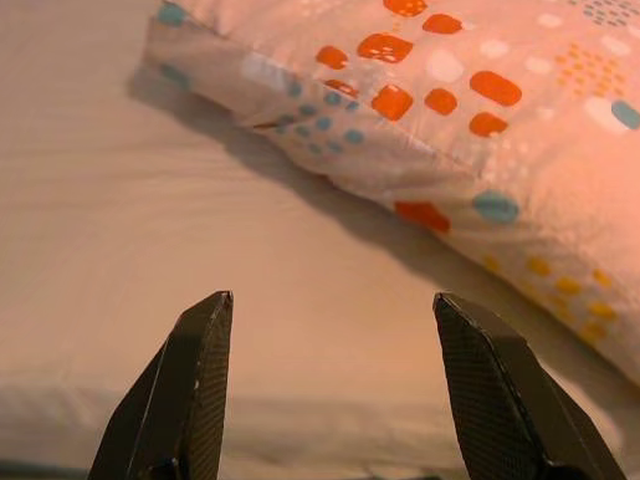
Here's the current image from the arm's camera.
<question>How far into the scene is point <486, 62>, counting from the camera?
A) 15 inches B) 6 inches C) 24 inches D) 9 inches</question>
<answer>A</answer>
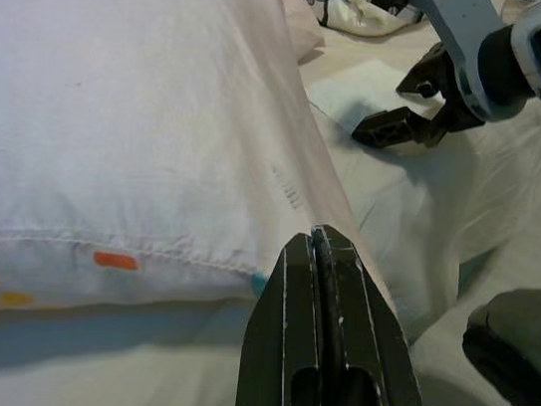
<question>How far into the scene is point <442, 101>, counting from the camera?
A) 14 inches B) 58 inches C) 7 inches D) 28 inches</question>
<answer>A</answer>
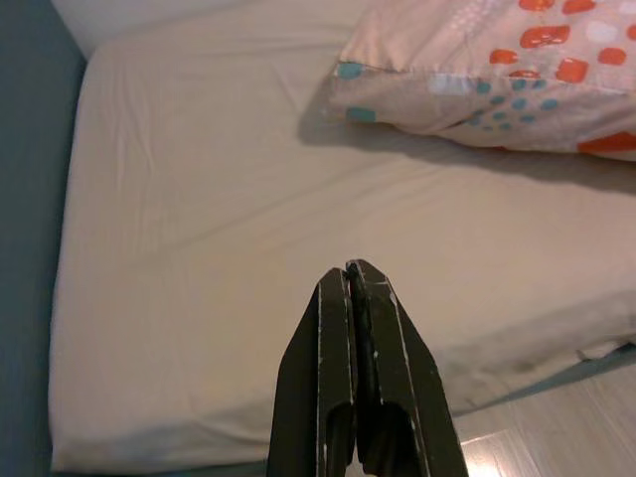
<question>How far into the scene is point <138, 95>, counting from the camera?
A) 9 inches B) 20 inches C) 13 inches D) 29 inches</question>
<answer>D</answer>
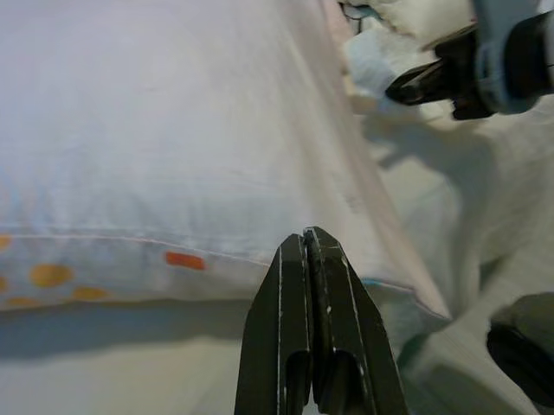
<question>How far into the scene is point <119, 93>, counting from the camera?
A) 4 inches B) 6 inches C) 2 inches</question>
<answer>B</answer>
